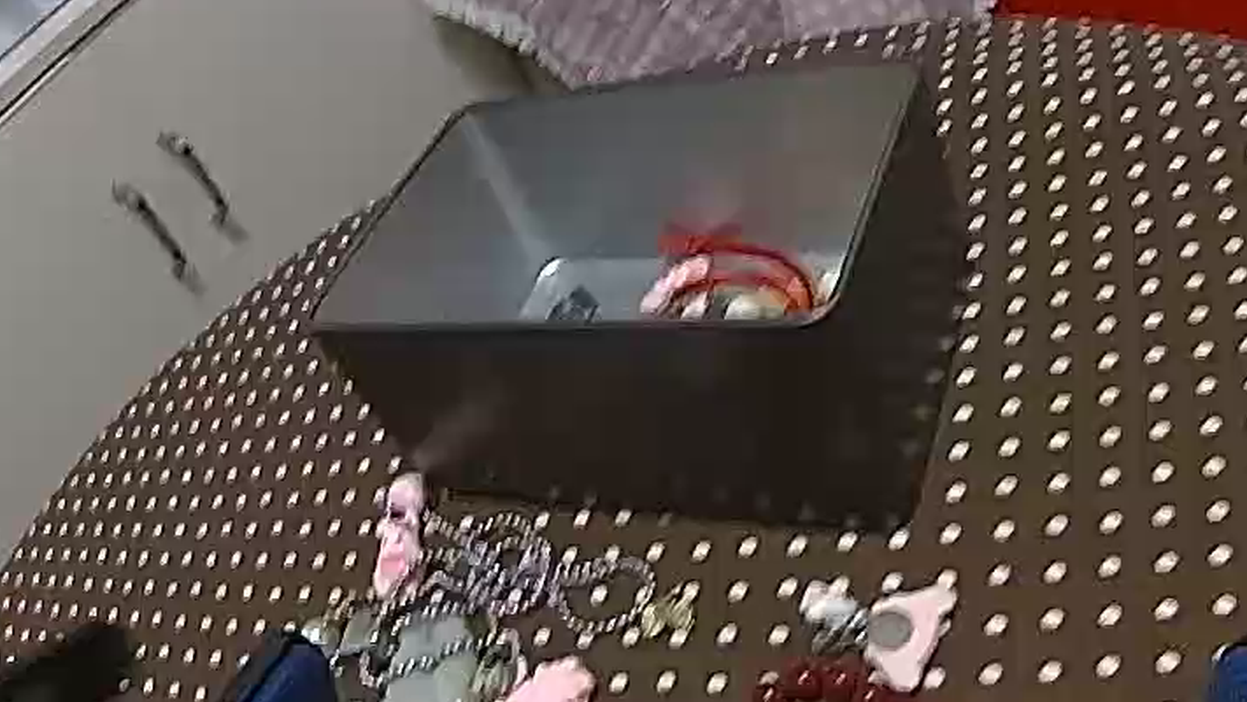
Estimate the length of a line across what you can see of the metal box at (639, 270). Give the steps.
True span ≈ 11.4 cm
Edge pixels: (622, 506), (654, 81)
Span in the image = √((654 − 622)² + (506 − 81)²) = 426 px
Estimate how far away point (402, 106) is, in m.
1.110
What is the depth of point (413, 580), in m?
0.271
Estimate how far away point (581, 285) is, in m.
0.340
